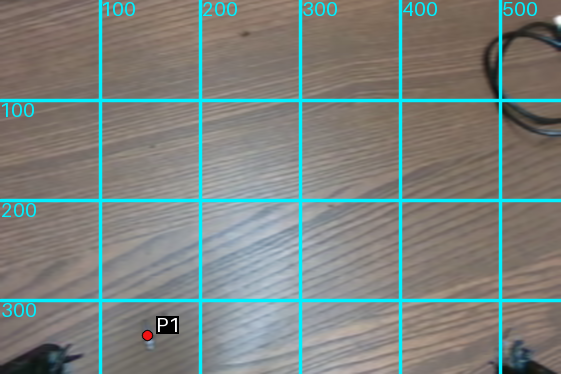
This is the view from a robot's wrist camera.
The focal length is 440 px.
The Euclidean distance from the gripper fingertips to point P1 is 0.295 m.
